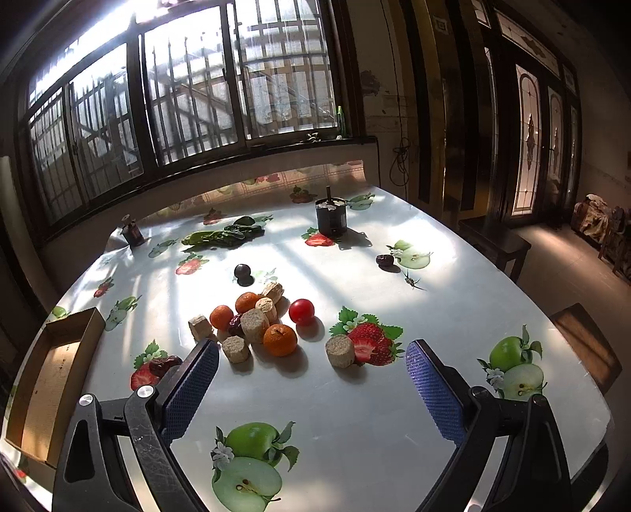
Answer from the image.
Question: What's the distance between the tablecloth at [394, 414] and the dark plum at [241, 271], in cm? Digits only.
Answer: 28.8

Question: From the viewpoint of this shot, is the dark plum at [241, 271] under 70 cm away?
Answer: yes

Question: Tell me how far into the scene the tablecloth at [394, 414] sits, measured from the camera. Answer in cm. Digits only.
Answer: 17.1

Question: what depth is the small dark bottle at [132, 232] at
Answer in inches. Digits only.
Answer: 23.3

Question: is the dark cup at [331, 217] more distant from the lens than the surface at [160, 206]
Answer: no

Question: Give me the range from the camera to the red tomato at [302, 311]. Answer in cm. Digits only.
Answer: 26.5

